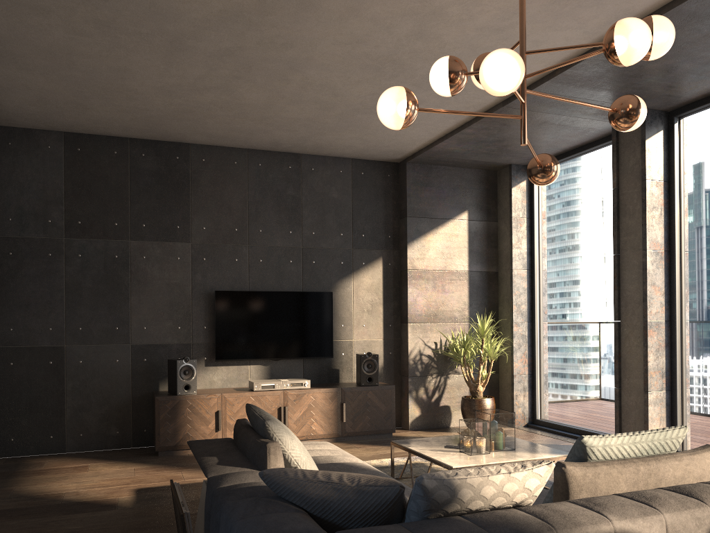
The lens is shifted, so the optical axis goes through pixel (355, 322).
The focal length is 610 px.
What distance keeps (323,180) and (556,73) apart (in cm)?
290

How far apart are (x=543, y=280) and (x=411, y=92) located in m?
4.62

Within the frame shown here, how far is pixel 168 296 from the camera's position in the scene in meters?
6.15

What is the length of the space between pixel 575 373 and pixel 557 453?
2.56 metres

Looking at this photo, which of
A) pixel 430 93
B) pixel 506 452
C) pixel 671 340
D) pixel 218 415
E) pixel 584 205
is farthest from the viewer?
pixel 584 205

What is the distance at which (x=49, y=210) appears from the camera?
5775mm

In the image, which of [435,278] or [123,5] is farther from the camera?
[435,278]

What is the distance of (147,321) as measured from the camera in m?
6.08

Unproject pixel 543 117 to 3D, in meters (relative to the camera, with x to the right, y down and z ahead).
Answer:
(1.66, -1.81, 5.41)

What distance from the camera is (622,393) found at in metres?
5.50

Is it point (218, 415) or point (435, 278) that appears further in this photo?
point (435, 278)

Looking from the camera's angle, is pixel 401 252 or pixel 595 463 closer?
pixel 595 463

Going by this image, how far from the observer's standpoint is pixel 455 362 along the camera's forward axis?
709 centimetres

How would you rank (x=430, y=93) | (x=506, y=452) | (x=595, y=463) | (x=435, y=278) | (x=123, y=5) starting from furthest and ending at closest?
(x=435, y=278) → (x=430, y=93) → (x=506, y=452) → (x=123, y=5) → (x=595, y=463)

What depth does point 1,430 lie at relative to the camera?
5.62m

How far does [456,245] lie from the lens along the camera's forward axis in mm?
7101

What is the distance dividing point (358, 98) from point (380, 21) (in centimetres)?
128

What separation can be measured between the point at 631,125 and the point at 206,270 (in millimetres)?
4300

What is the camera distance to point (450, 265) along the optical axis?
707 cm

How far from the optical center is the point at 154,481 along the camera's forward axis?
4734mm

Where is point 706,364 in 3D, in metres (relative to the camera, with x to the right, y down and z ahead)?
(2.87, 0.34, 5.00)

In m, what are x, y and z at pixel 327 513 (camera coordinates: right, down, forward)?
(-0.09, 0.64, 2.05)

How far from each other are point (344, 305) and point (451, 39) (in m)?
3.35
